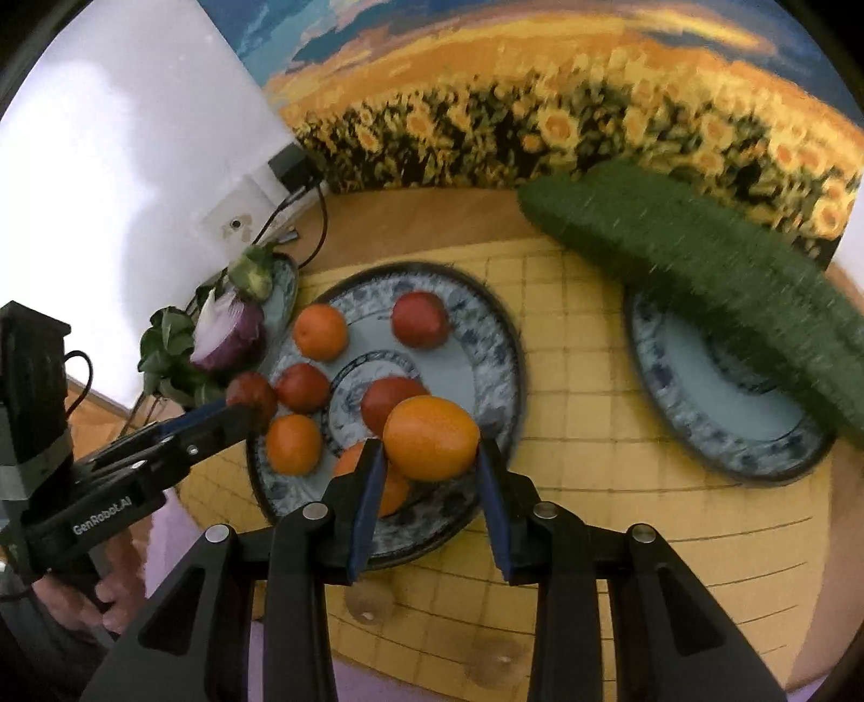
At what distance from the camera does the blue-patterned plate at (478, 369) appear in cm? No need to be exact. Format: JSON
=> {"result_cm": 16}
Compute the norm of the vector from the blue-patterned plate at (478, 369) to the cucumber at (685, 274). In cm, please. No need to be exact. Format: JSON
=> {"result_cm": 11}
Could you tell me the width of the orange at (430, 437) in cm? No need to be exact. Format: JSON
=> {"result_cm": 3}
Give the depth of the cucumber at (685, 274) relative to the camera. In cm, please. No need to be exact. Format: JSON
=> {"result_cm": 10}
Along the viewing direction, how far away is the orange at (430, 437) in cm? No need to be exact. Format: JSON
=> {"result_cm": 11}
